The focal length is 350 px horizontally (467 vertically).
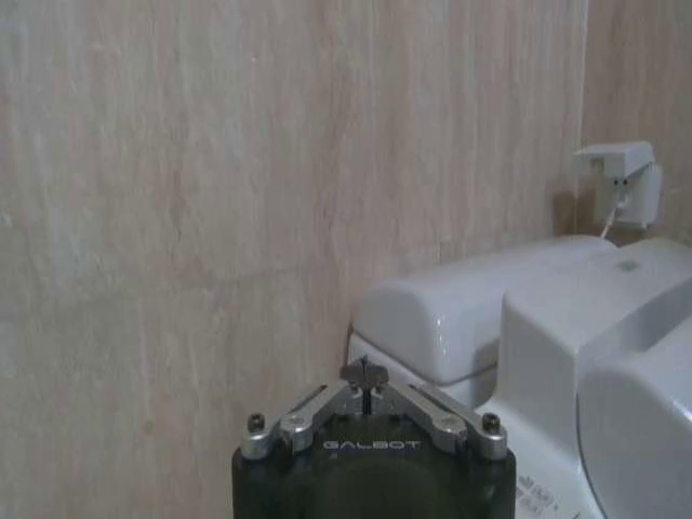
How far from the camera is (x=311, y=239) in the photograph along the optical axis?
1.440 ft

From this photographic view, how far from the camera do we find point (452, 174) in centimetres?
57.9

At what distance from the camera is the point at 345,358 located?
19.12 inches

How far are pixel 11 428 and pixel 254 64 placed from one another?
33.3cm

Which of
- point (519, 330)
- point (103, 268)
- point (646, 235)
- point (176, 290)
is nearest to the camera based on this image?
point (519, 330)

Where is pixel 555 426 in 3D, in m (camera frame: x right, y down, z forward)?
(0.155, 0.091, 0.263)

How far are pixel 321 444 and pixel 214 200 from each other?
0.293 metres

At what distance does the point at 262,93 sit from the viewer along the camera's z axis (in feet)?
1.274

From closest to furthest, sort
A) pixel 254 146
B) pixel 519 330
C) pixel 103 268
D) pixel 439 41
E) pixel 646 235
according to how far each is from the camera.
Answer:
pixel 519 330, pixel 103 268, pixel 254 146, pixel 439 41, pixel 646 235

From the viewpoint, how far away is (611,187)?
729mm

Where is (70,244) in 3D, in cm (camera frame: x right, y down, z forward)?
(-24.5, -1.4, 30.4)

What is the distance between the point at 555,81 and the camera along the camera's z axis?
0.737 metres

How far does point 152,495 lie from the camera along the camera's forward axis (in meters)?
0.352

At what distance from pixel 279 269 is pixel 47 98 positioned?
0.778 ft

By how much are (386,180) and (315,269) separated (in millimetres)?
146

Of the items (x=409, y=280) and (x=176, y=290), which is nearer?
(x=176, y=290)

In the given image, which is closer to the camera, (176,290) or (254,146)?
(176,290)

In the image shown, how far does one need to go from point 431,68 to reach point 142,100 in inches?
15.59

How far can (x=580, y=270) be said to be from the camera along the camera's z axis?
35.7 cm

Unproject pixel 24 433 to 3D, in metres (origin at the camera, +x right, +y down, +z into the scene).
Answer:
(-0.276, 0.106, 0.294)

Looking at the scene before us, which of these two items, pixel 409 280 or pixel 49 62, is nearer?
pixel 49 62

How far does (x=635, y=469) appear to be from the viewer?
0.223 m

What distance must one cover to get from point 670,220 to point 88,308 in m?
0.979
